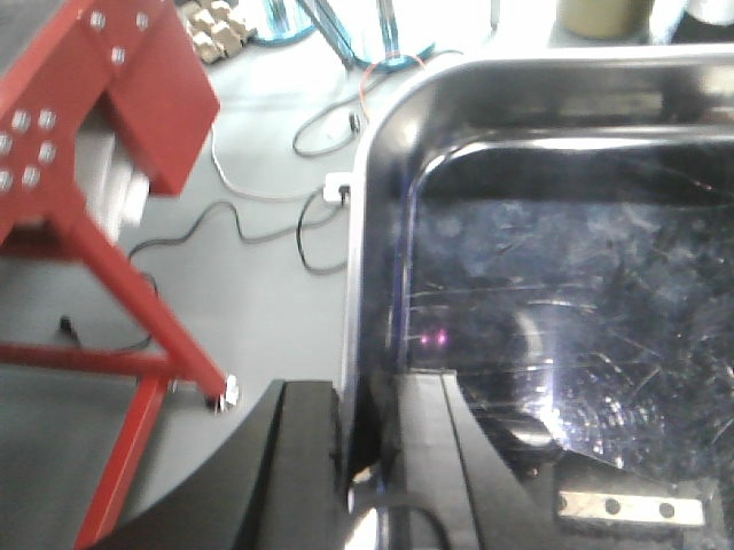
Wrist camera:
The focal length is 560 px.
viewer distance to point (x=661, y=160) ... 14.7 centimeters.
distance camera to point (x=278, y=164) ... 137.0 centimeters.
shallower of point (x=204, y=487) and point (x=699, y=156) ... Point (x=204, y=487).
